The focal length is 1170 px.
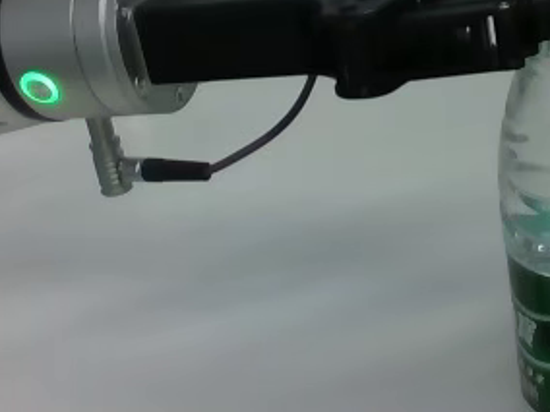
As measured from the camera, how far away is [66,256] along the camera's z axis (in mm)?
573

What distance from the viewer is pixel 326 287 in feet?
1.663

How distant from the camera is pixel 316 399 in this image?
442 millimetres

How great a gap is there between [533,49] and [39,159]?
41.6cm

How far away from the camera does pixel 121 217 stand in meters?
0.599

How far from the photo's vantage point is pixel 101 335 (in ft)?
1.665

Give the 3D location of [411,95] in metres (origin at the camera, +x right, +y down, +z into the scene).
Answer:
(0.078, -0.063, 0.666)

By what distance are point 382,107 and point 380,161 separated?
0.067 meters

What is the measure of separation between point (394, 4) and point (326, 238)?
236 millimetres

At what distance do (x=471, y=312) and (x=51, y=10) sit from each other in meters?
0.208

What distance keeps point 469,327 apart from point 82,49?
0.194m

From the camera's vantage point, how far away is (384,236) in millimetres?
535

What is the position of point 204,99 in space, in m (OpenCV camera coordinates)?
(-0.043, -0.065, 0.716)

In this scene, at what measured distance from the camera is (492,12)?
0.310m

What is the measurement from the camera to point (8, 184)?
0.655 metres

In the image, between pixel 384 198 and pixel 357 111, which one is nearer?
pixel 384 198

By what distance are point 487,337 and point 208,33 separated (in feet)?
0.588

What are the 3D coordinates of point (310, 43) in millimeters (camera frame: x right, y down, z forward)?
(10, -47, 337)

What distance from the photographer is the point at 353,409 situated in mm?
433
